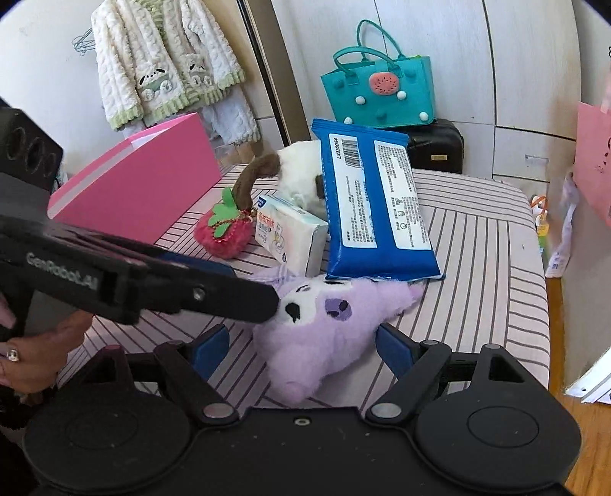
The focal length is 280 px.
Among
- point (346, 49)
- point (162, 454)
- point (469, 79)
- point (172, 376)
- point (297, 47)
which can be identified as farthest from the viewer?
point (297, 47)

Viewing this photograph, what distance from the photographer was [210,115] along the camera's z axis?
3.593ft

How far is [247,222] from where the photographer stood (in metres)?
0.244

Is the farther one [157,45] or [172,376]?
[157,45]

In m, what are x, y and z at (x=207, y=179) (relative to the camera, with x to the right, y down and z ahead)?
(-0.133, -0.121, 0.377)

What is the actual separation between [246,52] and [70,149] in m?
0.996

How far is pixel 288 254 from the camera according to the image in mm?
200

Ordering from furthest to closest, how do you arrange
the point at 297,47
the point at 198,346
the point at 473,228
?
the point at 297,47
the point at 473,228
the point at 198,346

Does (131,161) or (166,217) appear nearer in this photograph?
(131,161)

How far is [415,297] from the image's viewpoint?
0.550 feet

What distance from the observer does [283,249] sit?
8.15 inches

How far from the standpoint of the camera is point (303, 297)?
14.9 centimetres

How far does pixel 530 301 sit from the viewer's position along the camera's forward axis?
0.146 meters

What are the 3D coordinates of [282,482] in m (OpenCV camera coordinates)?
(-0.003, 0.036, 0.037)

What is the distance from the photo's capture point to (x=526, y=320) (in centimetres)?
13.8

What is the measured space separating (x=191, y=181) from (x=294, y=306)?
0.287 m

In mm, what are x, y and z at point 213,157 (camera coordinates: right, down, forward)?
(-127, -156, 381)

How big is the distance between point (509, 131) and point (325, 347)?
1012 mm

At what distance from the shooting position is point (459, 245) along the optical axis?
0.200 meters

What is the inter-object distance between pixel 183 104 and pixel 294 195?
915mm

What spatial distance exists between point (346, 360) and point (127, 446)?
113mm

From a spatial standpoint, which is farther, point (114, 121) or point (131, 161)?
point (114, 121)

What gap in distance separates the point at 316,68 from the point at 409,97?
0.382 meters
